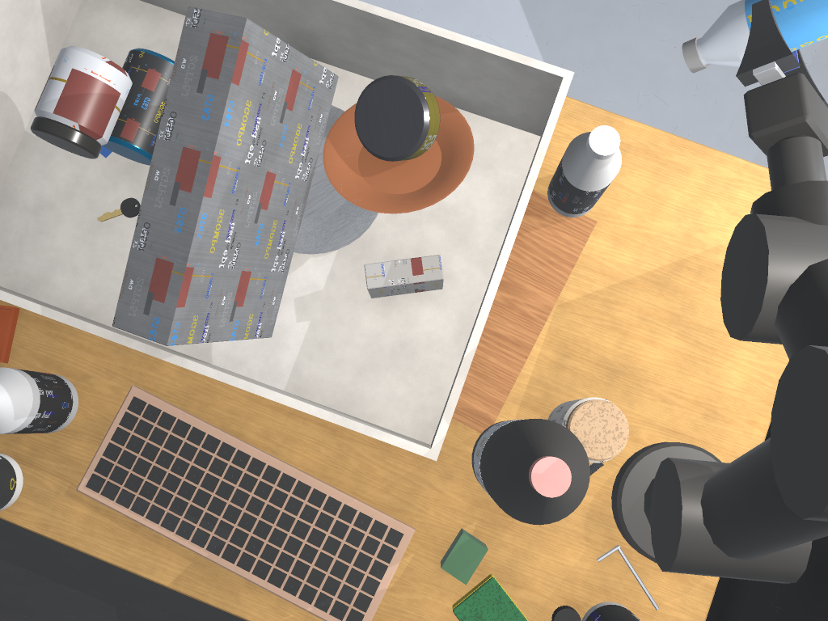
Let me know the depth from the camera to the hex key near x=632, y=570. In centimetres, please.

90.3 cm

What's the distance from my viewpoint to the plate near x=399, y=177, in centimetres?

86.1 cm

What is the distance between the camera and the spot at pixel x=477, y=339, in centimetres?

77.5 cm

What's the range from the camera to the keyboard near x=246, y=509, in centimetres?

90.7 cm

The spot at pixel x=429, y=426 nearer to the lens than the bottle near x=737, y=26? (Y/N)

N

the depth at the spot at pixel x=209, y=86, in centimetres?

69.7 cm

